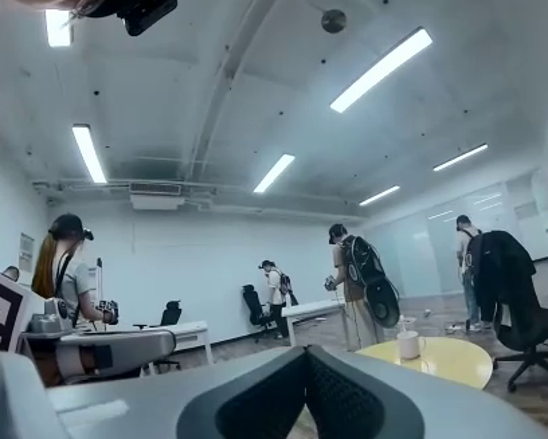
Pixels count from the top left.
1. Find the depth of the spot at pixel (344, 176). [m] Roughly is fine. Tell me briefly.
5.1 meters or so.
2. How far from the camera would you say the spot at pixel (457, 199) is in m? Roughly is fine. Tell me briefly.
Depth: 3.6 meters.
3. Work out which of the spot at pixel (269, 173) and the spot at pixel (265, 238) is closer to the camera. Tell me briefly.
It's the spot at pixel (269, 173).
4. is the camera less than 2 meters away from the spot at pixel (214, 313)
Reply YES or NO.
NO
